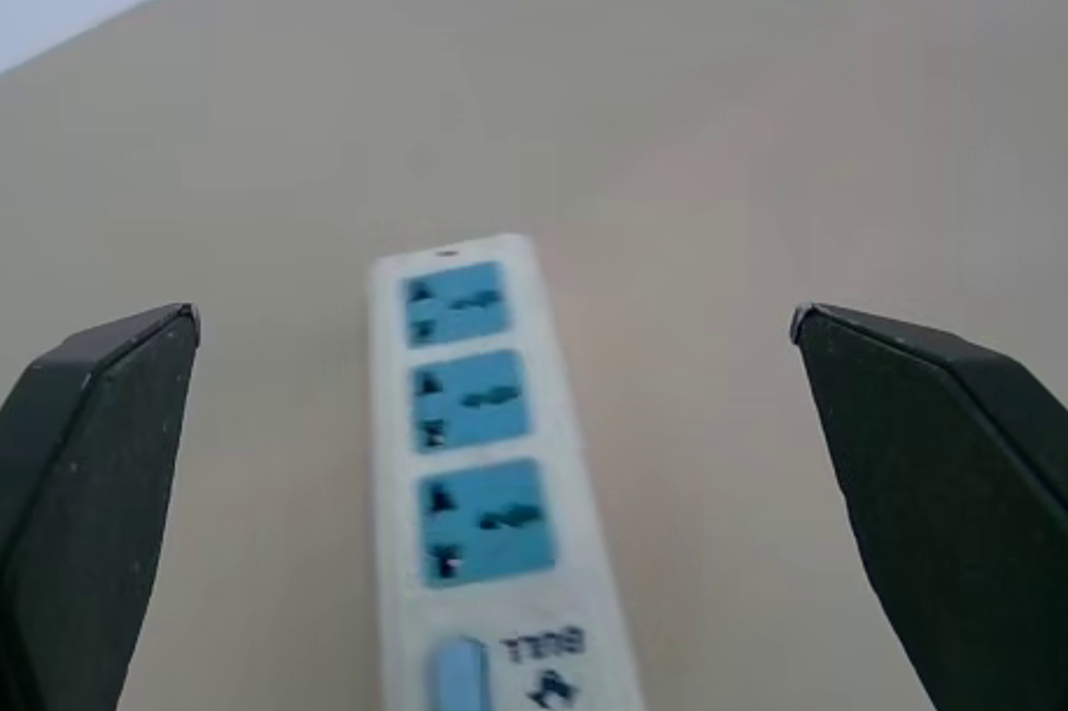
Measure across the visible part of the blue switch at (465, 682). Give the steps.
Real size ≈ 1.2 cm
Edges: (430, 686), (488, 681)
Size in the image = √((488 − 430)² + (686 − 681)²) = 58 px
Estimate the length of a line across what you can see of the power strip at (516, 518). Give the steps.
Real size ≈ 5.4 cm
Edges: (375, 527), (596, 514)
Size in the image = √((596 − 375)² + (527 − 514)²) = 221 px
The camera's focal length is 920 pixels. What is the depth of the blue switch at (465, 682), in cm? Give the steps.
Distance from the camera = focal length × real size ÷ size in the image = 920 × 1.2 ÷ 58 = 19.0 cm
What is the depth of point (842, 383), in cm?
9.5
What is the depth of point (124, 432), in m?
0.079
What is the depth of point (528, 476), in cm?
23.1
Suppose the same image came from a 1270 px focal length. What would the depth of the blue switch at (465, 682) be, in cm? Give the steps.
Distance from the camera = focal length × real size ÷ size in the image = 1270 × 1.2 ÷ 58 = 26.3 cm
